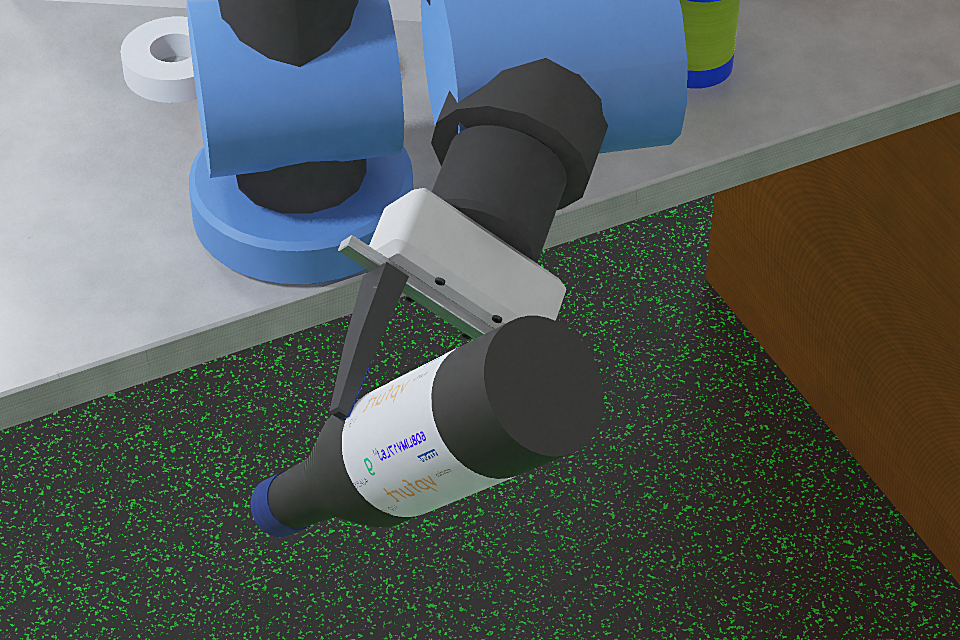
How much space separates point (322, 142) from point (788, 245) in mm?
1282

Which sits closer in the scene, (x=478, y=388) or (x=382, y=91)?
(x=478, y=388)

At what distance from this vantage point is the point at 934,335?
2235 mm

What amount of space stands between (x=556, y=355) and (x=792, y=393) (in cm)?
169.4

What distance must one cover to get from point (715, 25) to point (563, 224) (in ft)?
0.572

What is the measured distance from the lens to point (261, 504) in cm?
105.2

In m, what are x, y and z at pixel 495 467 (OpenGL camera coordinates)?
(0.006, -0.061, -0.897)

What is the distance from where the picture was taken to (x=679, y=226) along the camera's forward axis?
276.6 cm

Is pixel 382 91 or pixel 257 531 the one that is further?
pixel 257 531

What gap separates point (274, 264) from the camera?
1304 mm

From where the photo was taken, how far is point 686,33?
1.430 m

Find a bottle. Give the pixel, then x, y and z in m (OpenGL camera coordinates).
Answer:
(444,431), at (-0.015, -0.046, -0.898)

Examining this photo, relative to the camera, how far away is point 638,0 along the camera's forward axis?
1.056 m

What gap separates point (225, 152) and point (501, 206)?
11.40 inches

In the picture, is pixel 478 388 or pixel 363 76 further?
pixel 363 76

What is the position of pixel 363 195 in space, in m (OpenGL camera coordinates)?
(-0.071, 0.076, -1.326)

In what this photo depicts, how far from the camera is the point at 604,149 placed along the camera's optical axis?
3.607ft

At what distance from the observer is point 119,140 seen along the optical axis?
55.80 inches
